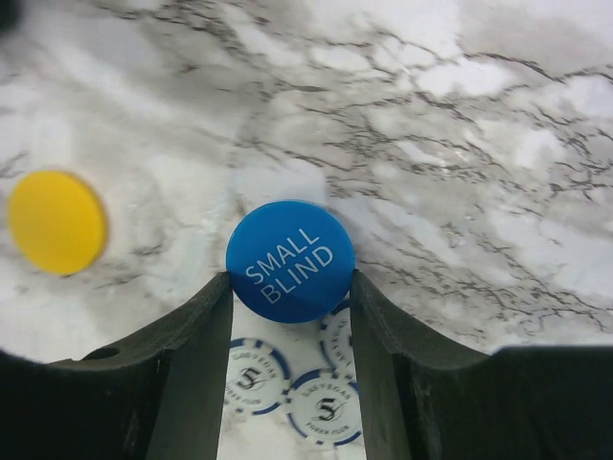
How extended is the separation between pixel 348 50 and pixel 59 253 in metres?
0.161

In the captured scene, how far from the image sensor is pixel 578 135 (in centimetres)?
14.2

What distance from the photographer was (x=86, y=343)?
193mm

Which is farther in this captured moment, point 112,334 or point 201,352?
point 112,334

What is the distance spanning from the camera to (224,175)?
0.165m

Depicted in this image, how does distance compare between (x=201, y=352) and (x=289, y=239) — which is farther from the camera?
(x=289, y=239)

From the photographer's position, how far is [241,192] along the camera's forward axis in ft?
0.543

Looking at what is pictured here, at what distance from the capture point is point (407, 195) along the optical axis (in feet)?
0.510

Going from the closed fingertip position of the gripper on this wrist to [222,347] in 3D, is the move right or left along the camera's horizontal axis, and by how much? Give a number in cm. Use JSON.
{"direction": "left", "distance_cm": 2.0}

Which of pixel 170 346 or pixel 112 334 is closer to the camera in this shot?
pixel 170 346

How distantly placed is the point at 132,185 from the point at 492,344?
17.6 cm

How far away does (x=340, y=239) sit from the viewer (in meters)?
0.141

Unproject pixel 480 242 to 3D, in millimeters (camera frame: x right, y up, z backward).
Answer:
(71, -5, -155)

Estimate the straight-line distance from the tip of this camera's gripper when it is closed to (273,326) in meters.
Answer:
0.038

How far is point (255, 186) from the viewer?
6.46 inches

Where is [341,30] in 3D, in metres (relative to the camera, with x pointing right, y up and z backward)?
(0.013, 0.079, -0.147)

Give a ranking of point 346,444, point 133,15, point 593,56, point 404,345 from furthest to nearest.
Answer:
point 346,444 > point 133,15 > point 593,56 > point 404,345

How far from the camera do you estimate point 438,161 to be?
0.151 metres

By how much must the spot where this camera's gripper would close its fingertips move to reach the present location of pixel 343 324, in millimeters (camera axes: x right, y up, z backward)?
(22, -22, -21)

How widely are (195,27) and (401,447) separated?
0.539ft

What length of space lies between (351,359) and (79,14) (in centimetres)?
19.3

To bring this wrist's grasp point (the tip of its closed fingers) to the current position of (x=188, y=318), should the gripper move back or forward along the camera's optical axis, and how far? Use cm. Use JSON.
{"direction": "back", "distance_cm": 5.2}

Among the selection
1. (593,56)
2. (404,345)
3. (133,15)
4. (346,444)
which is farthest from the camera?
(346,444)

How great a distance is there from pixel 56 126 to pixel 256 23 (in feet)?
0.341

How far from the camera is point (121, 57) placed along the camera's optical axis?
161mm

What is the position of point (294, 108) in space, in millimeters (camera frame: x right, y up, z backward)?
(-6, 51, -155)
